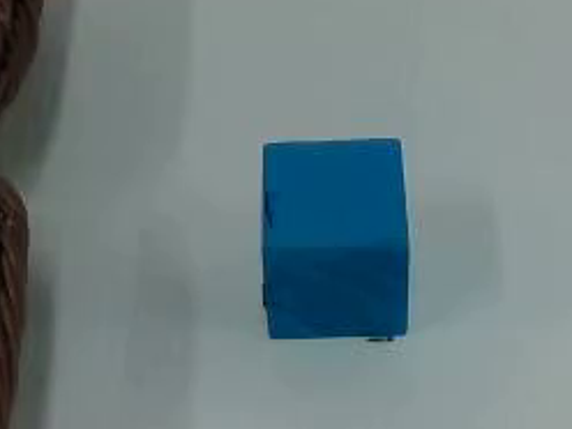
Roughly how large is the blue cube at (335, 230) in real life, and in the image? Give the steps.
Actual span ≈ 6.7 cm
Endpoints: (335, 141), (335, 335)
Apparent span = 335 - 141 = 194 px
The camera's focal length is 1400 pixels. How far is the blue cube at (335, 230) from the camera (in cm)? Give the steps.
Depth = focal length · actual span / apparent span = 1400 · 6.7 / 194 = 48.4 cm
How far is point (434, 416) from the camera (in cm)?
46.3
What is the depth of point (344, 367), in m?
0.478
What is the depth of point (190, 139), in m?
0.556
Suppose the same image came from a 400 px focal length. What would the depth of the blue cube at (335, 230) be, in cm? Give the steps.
Depth = focal length · actual span / apparent span = 400 · 6.7 / 194 = 13.8 cm
